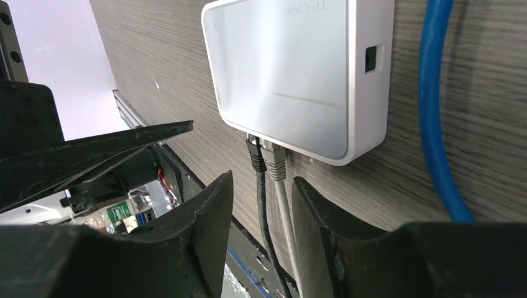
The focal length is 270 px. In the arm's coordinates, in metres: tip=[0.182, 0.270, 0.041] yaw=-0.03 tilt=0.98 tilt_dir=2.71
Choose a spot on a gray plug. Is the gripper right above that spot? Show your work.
Gray plug: at (274, 162)
Where the gripper would land: (298, 163)
Error right in the image ≈ -0.007 m
Error up in the image ≈ 0.002 m
Image right, in the arm's axes = (cos(yaw), sin(yaw)) = (cos(-0.03), sin(-0.03)) = (1.000, -0.030)
Image up, in the arm's axes = (-sin(yaw), cos(yaw)) = (0.030, 1.000)
Move = error right × image right + error up × image up = -0.007 × (1.000, -0.030) + 0.002 × (0.030, 1.000) = (-0.007, 0.002) m
Goal = tip + move = (0.182, 0.270) + (-0.007, 0.002) = (0.175, 0.272) m
Distance to move = √((-0.007)² + 0.002²) = 0.007 m
Lined up (within 0.02 m)? 0.007 < 0.02, so yes
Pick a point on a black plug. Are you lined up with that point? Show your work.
Black plug: at (255, 153)
Where the gripper would land: (298, 163)
Error right in the image ≈ -0.026 m
Error up in the image ≈ -0.001 m
Image right, in the arm's axes = (cos(yaw), sin(yaw)) = (cos(-0.03), sin(-0.03)) = (1.000, -0.030)
Image up, in the arm's axes = (-sin(yaw), cos(yaw)) = (0.030, 1.000)
Move = error right × image right + error up × image up = -0.026 × (1.000, -0.030) + (-0.001) × (0.030, 1.000) = (-0.026, 0.000) m
Goal = tip + move = (0.182, 0.270) + (-0.026, 0.000) = (0.156, 0.270) m
Distance to move = √((-0.026)² + 0.000²) = 0.026 m
Lined up (within 0.02 m)? 0.026 ≥ 0.02, so no
